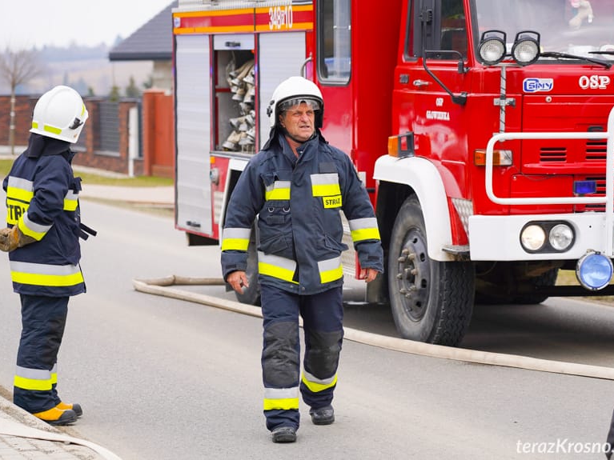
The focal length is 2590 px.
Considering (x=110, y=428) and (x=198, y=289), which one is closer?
(x=110, y=428)

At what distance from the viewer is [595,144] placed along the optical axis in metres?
16.8

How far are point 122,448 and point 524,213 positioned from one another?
440cm

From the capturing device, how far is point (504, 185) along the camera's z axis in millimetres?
16633

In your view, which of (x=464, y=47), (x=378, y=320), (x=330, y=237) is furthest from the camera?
(x=378, y=320)

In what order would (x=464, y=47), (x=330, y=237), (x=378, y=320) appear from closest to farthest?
(x=330, y=237) → (x=464, y=47) → (x=378, y=320)

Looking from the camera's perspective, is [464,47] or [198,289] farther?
[198,289]

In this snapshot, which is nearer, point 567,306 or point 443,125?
point 443,125

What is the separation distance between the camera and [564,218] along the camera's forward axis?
16.6 meters

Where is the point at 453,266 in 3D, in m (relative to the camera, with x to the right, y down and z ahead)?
(1.00, 0.25, 17.66)

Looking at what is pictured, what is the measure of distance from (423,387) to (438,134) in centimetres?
258

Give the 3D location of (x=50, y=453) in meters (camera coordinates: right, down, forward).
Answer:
(-1.20, 1.05, 12.13)

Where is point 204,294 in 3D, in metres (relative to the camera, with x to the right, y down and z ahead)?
(-0.96, 0.61, 24.35)

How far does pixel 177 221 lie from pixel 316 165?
13.3m

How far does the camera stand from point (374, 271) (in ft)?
45.4

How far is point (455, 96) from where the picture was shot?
1710 centimetres

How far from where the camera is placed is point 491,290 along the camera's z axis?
64.6ft

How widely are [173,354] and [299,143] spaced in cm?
496

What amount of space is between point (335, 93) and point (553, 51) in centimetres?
345

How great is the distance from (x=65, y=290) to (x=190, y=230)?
1234 cm

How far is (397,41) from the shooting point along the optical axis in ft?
64.2

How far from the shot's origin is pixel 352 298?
80.4 ft

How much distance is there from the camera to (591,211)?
54.9 ft
